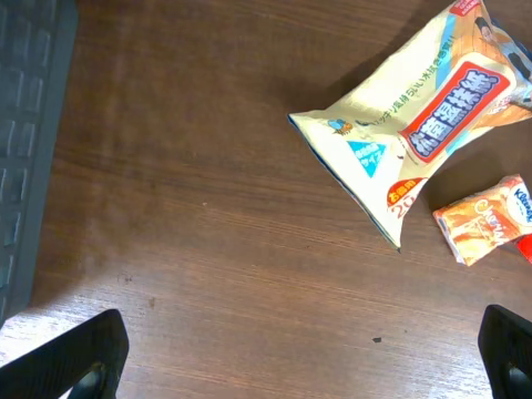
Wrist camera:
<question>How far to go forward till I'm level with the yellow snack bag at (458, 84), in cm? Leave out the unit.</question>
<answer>22.1</answer>
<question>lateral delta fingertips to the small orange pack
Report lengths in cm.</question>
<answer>right: 15.4</answer>
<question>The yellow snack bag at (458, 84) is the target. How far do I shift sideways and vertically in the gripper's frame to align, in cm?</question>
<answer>right: 12.0; up: 3.0</answer>
